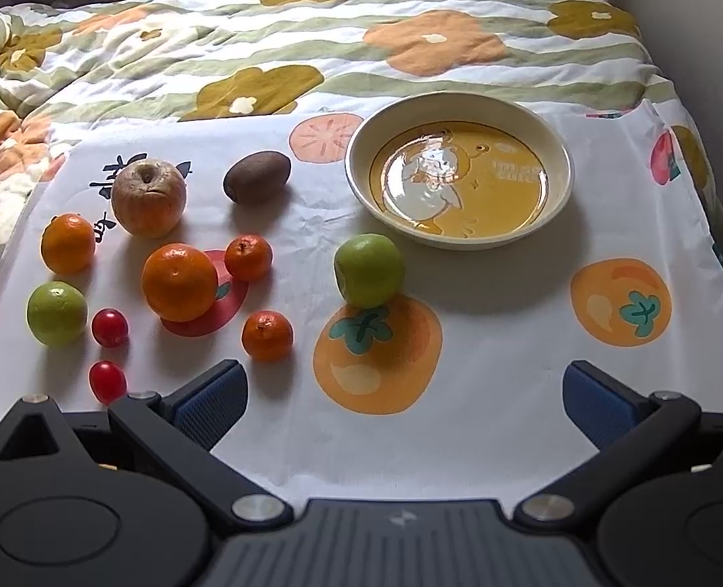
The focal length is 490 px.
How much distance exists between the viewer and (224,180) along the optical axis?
0.44 m

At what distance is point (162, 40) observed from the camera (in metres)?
1.04

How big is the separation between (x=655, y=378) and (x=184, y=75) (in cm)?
104.8

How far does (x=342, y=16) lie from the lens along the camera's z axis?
3.343 feet

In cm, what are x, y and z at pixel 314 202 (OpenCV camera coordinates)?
(-4.3, -8.3, 44.6)

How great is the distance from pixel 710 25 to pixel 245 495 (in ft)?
4.07

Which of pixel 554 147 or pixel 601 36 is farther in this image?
pixel 601 36

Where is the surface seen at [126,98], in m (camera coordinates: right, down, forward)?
(-0.536, -0.420, 0.954)

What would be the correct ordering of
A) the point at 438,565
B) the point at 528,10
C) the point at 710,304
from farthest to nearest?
the point at 528,10, the point at 710,304, the point at 438,565

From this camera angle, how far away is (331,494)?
303 mm

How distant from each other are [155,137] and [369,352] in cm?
38.0

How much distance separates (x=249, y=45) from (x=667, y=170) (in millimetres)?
930

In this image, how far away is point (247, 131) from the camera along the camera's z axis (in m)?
0.52

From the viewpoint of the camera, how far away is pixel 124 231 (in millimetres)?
451

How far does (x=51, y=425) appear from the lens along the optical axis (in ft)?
0.25

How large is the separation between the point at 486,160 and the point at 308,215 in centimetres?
17.7

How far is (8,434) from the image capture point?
7.1 cm

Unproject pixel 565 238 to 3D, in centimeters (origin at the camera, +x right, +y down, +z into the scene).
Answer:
(17.6, -4.6, 39.8)

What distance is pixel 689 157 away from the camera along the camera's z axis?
659mm

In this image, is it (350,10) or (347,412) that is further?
(350,10)

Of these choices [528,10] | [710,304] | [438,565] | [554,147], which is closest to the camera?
[438,565]

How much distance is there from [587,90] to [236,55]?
74.7cm

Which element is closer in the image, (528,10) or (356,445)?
(356,445)
